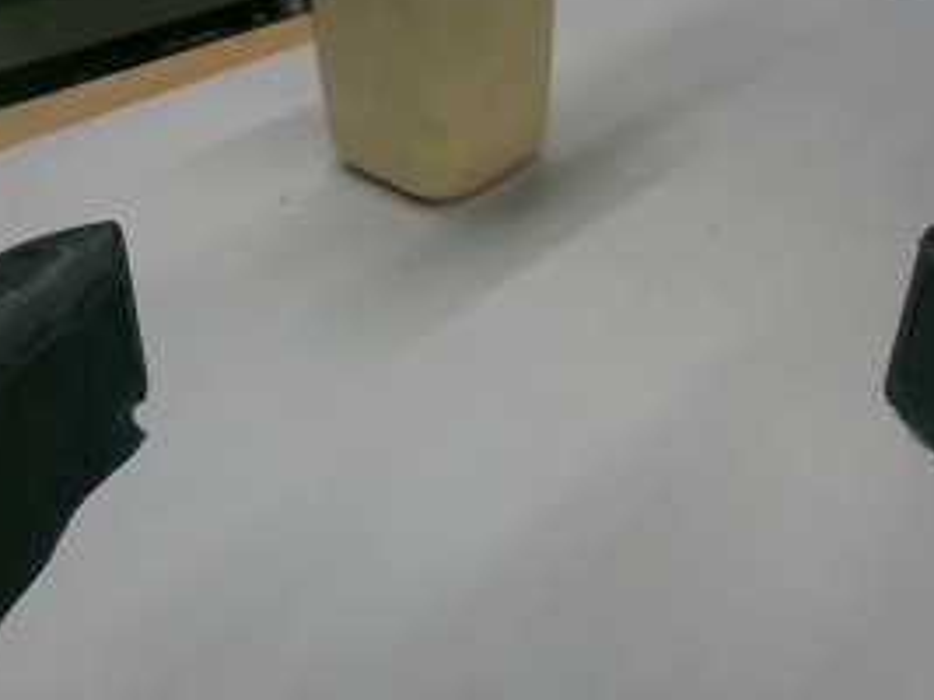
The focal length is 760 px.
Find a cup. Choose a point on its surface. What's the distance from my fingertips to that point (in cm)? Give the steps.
Where the fingertips would meet: pixel (495, 247), depth ~ 10.8 cm
Cup: pixel (428, 33), depth ~ 27.9 cm
Ahead = object depth - fingertip depth = 27.9 - 10.8 = 17.1 cm
Right of the fingertips ~ -1.7 cm
Down from the fingertips ~ -8.6 cm
Straight-line distance = sqrt(ahead**2 + right**2 + down**2) = sqrt(17.1**2 + (-1.7)**2 + (-8.6)**2) = 19.2 cm
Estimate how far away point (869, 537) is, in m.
0.20
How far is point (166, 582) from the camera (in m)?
0.20
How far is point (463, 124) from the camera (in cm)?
30.6
